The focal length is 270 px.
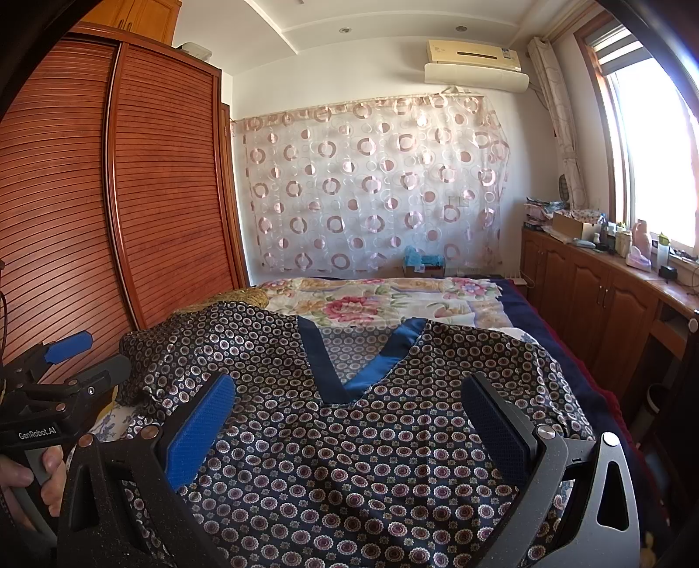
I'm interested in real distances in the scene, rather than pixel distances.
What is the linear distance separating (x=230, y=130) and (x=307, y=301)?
1.872 meters

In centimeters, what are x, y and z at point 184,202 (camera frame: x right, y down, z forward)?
(-73.1, -46.3, 104.3)

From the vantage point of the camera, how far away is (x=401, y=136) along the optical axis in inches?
71.28

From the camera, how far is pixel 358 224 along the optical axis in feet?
6.997

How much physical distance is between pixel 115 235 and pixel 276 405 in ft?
2.830

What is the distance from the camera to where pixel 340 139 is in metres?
1.911

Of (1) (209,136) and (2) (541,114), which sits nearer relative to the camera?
(1) (209,136)

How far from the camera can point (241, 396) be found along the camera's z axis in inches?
12.78

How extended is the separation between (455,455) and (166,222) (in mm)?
1225

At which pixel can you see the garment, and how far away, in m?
(349, 458), 0.223 m

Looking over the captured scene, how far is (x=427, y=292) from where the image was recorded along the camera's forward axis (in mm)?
1308

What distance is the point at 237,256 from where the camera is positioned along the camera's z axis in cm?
151.0

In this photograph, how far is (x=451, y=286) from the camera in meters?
1.350

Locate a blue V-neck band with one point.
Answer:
(374, 372)

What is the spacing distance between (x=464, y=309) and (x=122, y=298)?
1330mm

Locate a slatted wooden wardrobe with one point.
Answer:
[109, 196]

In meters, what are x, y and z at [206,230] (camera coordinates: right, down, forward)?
(-0.690, -0.368, 1.226)

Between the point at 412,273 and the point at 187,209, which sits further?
the point at 412,273

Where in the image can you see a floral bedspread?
[385,301]

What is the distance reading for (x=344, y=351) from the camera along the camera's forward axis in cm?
40.9

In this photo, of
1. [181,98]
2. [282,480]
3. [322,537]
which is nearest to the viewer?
[322,537]
